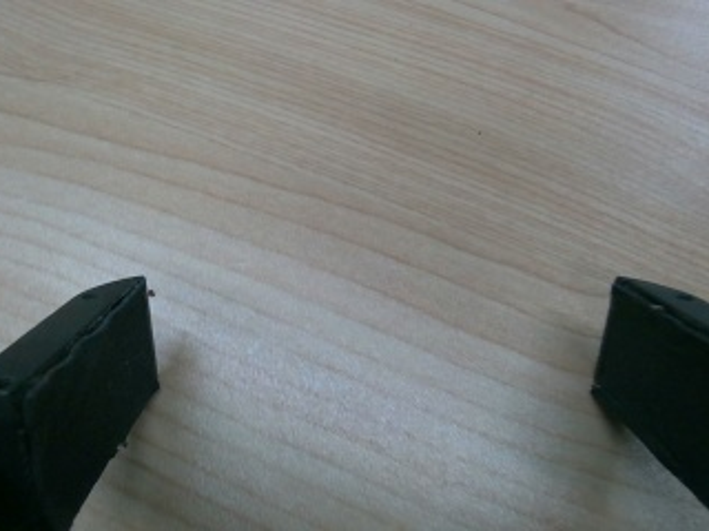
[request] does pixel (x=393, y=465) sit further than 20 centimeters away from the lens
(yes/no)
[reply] no
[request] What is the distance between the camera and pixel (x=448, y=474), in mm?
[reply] It's roughly 90 millimeters from the lens.
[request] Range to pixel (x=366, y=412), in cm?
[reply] Maybe 9.5 centimeters.
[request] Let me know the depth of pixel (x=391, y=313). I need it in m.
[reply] 0.105 meters.
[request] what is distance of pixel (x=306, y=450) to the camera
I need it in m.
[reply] 0.091 meters, roughly.
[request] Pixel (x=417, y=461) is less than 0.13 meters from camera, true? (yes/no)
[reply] yes
